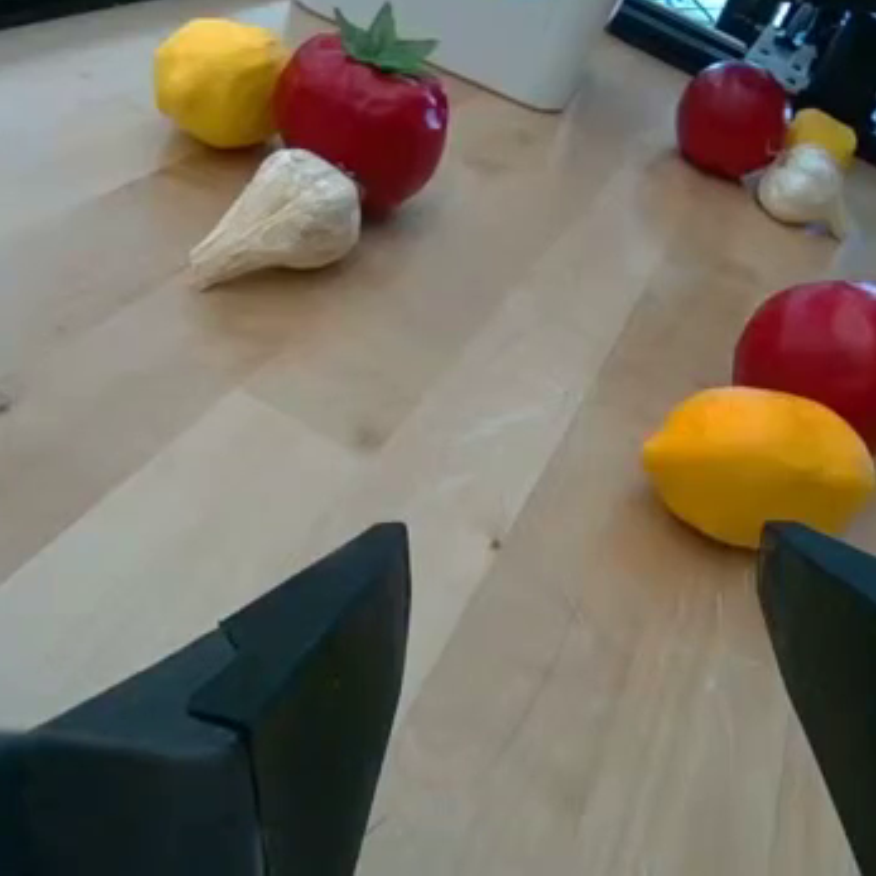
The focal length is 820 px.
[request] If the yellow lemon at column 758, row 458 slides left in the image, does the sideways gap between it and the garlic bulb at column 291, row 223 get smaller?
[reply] Yes.
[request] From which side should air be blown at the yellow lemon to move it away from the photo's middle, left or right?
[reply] Left.
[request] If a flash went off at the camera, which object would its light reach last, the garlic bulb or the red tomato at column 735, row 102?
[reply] The red tomato.
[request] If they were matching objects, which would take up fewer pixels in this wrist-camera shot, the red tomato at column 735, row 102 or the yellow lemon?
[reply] The red tomato.
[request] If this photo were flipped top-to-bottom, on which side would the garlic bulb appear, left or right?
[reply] Left.
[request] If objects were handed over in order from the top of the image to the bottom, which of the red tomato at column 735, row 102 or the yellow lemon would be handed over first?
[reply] The red tomato.
